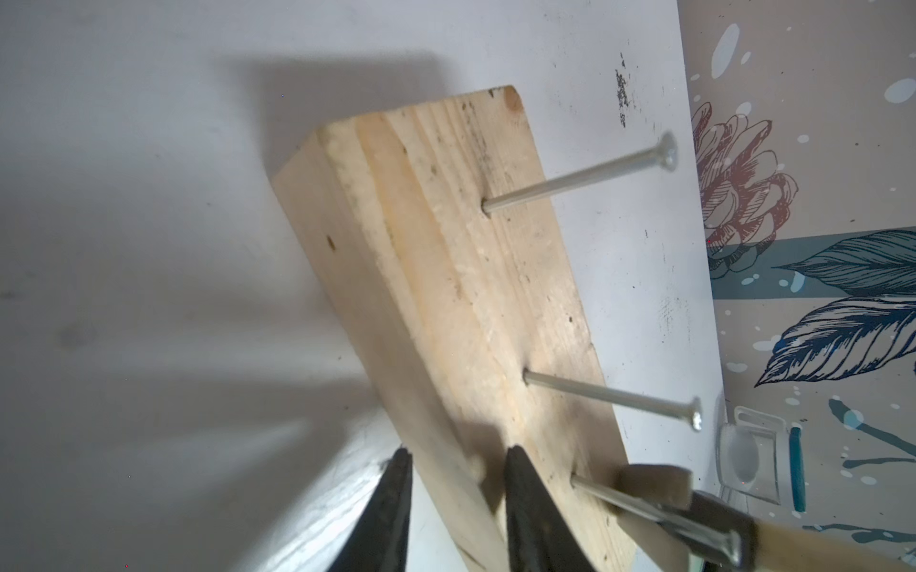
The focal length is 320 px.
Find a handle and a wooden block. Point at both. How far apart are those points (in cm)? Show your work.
Handle: pixel (790, 551), depth ≈ 10.7 cm
Wooden block: pixel (450, 287), depth ≈ 8.8 cm
Offset across the image ≈ 14.0 cm
Depth offset = 10.7 - 8.8 = 1.9 cm
Straight-line distance = √(offset across the image² + depth offset²) = √(14.0² + 1.9²) = 14.1 cm
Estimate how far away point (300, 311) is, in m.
0.10
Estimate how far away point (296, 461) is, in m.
0.09
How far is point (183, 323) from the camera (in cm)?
7.9
